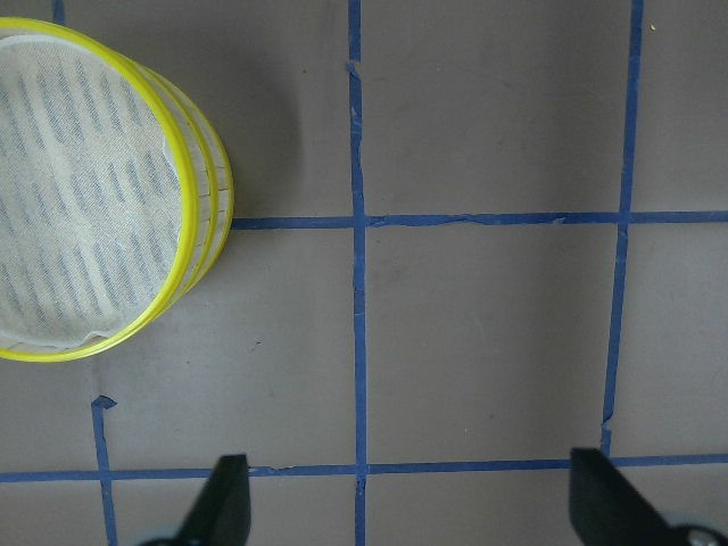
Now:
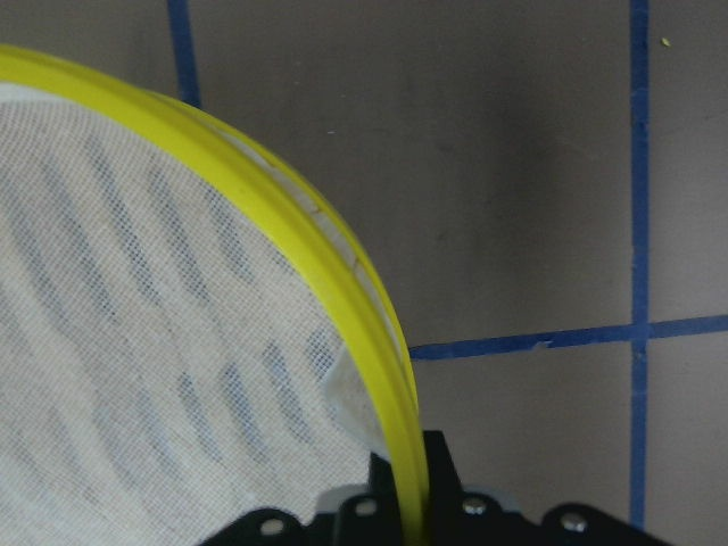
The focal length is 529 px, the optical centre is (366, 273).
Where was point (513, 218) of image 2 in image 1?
[548, 134]
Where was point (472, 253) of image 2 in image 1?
[520, 155]
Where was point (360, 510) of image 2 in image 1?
on the gripper
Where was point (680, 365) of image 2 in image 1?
[652, 244]
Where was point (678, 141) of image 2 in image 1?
[658, 92]
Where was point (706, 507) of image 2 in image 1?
[666, 349]
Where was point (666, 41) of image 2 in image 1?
[653, 27]
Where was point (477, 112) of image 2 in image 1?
[530, 63]
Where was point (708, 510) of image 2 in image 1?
[666, 351]
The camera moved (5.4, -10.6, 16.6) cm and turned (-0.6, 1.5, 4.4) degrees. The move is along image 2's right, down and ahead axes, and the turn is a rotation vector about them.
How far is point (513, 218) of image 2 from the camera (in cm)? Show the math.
Same point in image 1: (548, 134)
Lens distortion: small
With the camera's turn undone = (548, 134) rotated by (0.6, -1.5, -4.4) degrees = (522, 116)
Shift in y = 116 - 218 = -102 px
Pixels from centre = 116 - 273 = -157 px
Depth = (focal length * move down - pixels from centre * move ahead) / shift = (529 * (-10.6) - (-157) * 16.6) / (-102) = (-5607.4 - (-2606.2)) / (-102) = -3001.2 / (-102) = 29.4 cm
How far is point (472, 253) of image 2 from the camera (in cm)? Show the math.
Same point in image 1: (520, 155)
Lens distortion: small
With the camera's turn undone = (520, 155) rotated by (0.6, -1.5, -4.4) degrees = (496, 139)
Shift in y = 139 - 253 = -114 px
Pixels from centre = 139 - 273 = -134 px
Depth = (focal length * move down - pixels from centre * move ahead) / shift = (529 * (-10.6) - (-134) * 16.6) / (-114) = (-5607.4 - (-2224.4)) / (-114) = -3383 / (-114) = 29.7 cm
